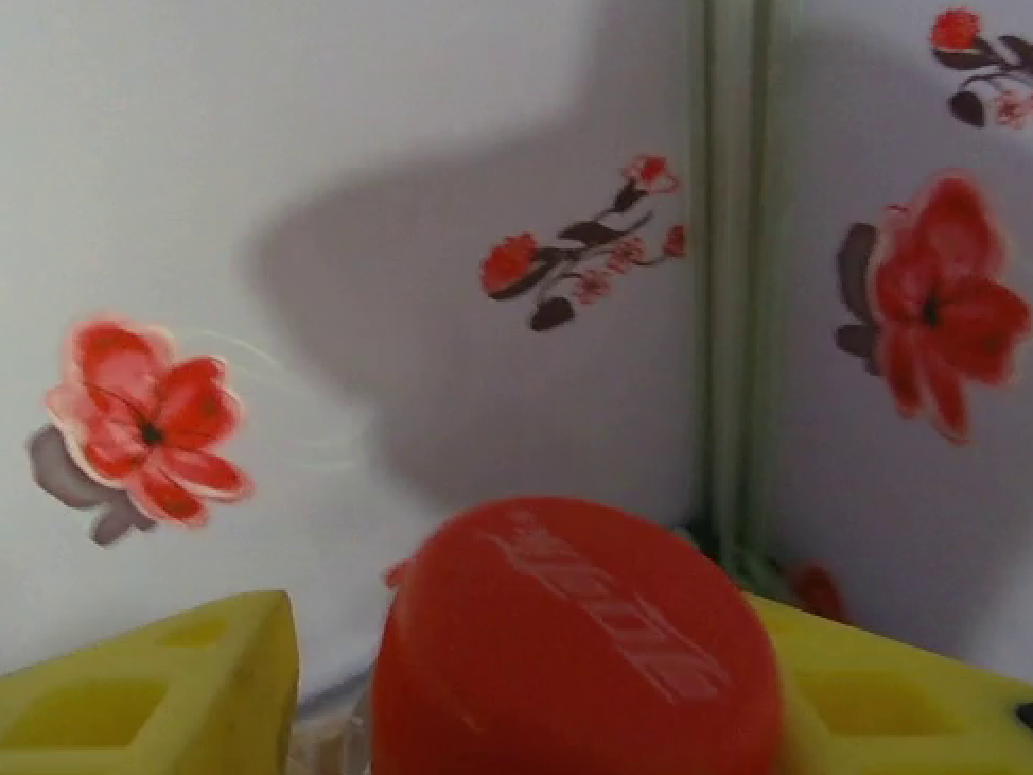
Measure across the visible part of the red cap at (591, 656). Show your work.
Real span ≈ 3.0 cm
Endpoints: (378, 656), (773, 656)
Apparent span = 773 - 378 = 395 px
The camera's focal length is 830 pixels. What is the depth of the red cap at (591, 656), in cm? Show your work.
Distance = focal length · real span / apparent span = 830 · 3.0 / 395 = 6.3 cm
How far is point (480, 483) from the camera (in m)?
0.445
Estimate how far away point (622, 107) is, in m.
0.358
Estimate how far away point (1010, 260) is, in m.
0.282
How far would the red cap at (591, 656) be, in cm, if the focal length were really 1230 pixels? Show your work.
Distance = focal length · real span / apparent span = 1230 · 3.0 / 395 = 9.3 cm
